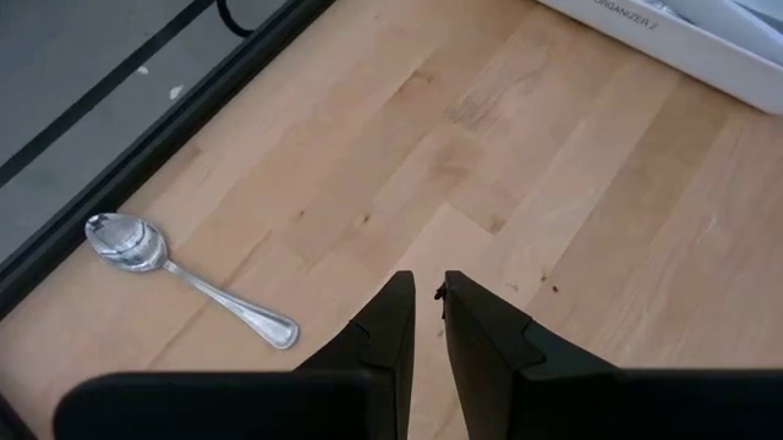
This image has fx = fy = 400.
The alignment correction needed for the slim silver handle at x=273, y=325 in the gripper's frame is 3.9 inches to the left and 4.4 inches down.
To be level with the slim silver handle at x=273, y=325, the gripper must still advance 5.8 inches.
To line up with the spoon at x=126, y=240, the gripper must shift left.
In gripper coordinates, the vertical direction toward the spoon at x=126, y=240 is down.
